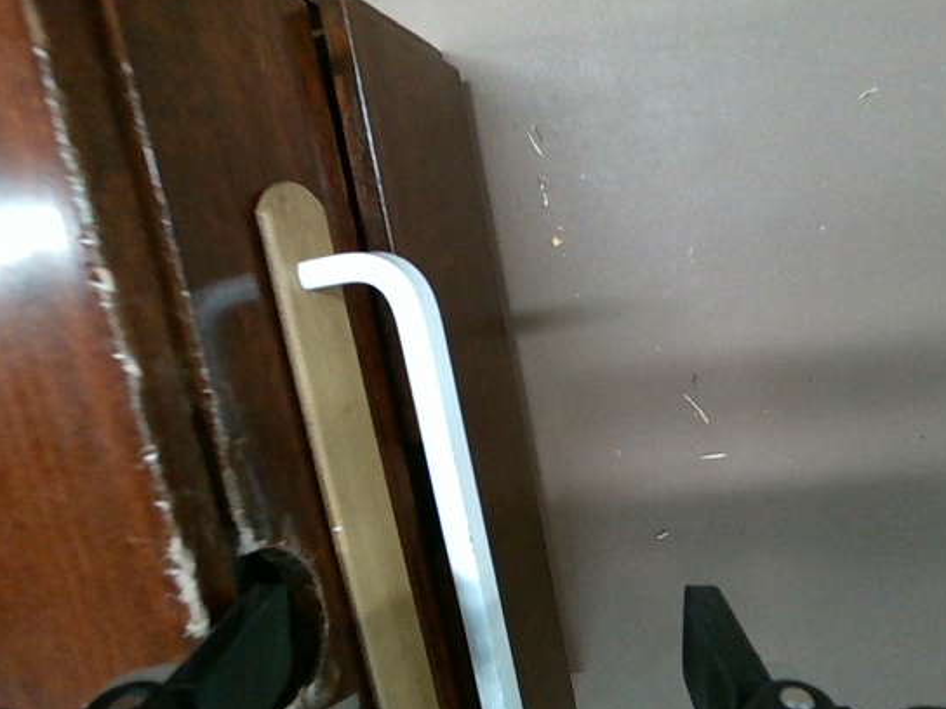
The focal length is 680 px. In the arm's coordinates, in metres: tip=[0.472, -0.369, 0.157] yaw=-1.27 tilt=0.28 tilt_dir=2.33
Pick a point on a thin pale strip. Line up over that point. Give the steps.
Thin pale strip: at (334, 497)
Spot straight below the gripper: (503, 571)
Offset right in the image ≈ -0.040 m
Offset up in the image ≈ 0.024 m
Image right, in the arm's axes = (cos(yaw), sin(yaw)) = (cos(-1.27), sin(-1.27)) = (0.296, -0.955)
Image up, in the arm's axes = (-sin(yaw), cos(yaw)) = (0.955, 0.296)
Move = offset right × image right + offset up × image up = -0.040 × (0.296, -0.955) + 0.024 × (0.955, 0.296) = (0.011, 0.045) m
New position = tip + move = (0.472, -0.369) + (0.011, 0.045) = (0.483, -0.324) m
Length of the move = √(0.011² + 0.045²) = 0.046 m
Lined up already (within 0.02 m)? 0.046 ≥ 0.02, so no
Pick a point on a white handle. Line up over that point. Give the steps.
White handle: at (439, 445)
Spot straight below the gripper: (503, 571)
Offset right in the image ≈ -0.014 m
Offset up in the image ≈ 0.036 m
Image right, in the arm's axes = (cos(yaw), sin(yaw)) = (cos(-1.27), sin(-1.27)) = (0.296, -0.955)
Image up, in the arm's axes = (-sin(yaw), cos(yaw)) = (0.955, 0.296)
Move = offset right × image right + offset up × image up = -0.014 × (0.296, -0.955) + 0.036 × (0.955, 0.296) = (0.030, 0.024) m
New position = tip + move = (0.472, -0.369) + (0.030, 0.024) = (0.502, -0.345) m
Length of the move = √(0.030² + 0.024²) = 0.038 m
Lined up already (within 0.02 m)? 0.038 ≥ 0.02, so no
